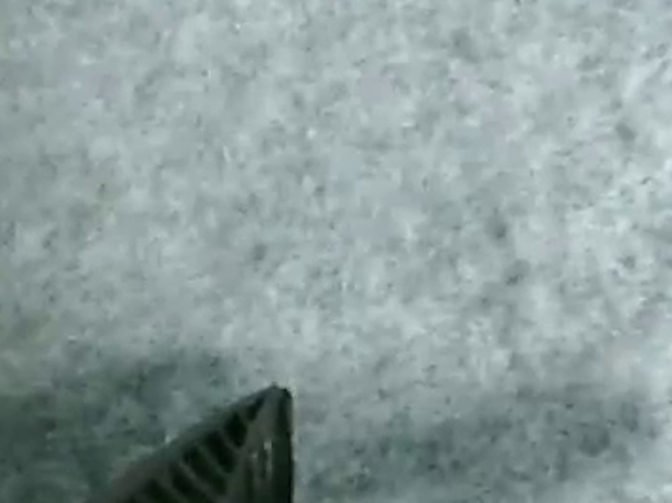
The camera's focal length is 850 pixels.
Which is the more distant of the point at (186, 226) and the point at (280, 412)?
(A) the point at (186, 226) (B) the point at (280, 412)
(A) the point at (186, 226)
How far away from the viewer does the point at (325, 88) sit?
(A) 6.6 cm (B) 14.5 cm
(B) 14.5 cm
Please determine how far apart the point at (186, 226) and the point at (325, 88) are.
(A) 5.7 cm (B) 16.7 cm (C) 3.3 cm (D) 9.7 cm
(C) 3.3 cm
